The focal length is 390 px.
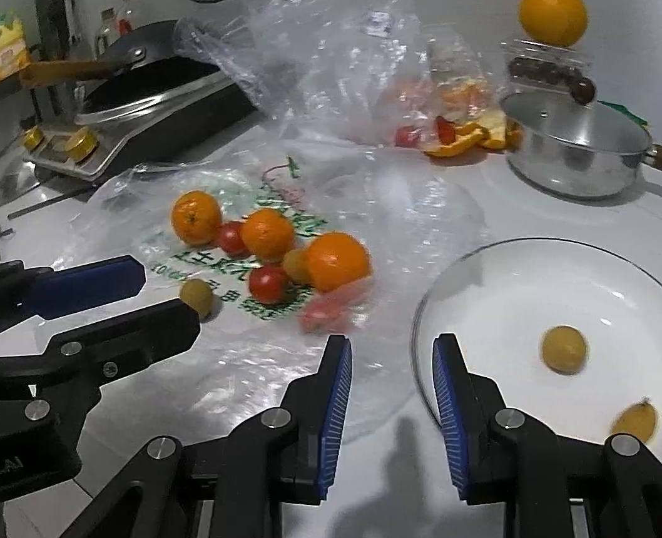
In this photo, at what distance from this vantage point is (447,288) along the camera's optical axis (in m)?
0.220

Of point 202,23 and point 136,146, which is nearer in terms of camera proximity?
point 136,146

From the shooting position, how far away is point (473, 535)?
0.445ft

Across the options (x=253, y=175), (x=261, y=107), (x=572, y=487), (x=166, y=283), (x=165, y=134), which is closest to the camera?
(x=572, y=487)

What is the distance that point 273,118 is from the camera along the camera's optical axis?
44.4 centimetres

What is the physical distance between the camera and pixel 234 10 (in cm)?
64.1

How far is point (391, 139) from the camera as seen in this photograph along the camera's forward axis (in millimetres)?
381

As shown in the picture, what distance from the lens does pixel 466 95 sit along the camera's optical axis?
0.415 meters

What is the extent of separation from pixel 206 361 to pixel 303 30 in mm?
327

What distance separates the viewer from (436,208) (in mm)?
244

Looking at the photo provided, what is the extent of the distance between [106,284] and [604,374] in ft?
0.863

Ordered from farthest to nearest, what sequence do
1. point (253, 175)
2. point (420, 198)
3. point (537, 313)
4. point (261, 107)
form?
point (261, 107) → point (253, 175) → point (420, 198) → point (537, 313)

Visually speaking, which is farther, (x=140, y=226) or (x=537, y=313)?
(x=140, y=226)

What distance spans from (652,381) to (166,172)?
42.7cm

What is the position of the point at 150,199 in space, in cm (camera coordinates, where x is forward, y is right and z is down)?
(35.6, -18.4, -6.6)

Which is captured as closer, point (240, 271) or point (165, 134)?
point (240, 271)

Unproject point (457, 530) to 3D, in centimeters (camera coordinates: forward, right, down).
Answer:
(13.9, 5.2, 12.1)

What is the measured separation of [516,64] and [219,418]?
53.9 centimetres

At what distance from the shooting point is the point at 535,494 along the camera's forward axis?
0.053m

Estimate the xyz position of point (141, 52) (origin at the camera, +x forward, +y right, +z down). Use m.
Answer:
(0.479, -0.309, -0.323)

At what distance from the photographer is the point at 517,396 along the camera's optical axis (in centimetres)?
18.0

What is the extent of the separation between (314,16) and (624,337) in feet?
1.304

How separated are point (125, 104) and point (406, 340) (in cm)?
44.3
